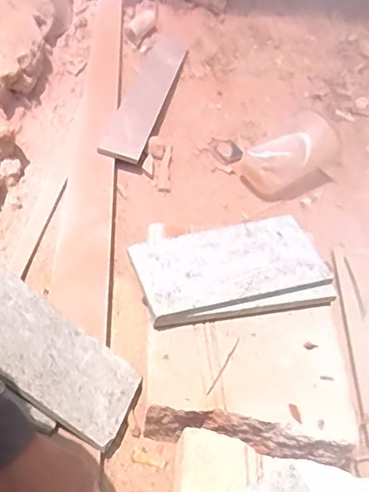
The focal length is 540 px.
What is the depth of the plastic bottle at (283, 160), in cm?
76.7
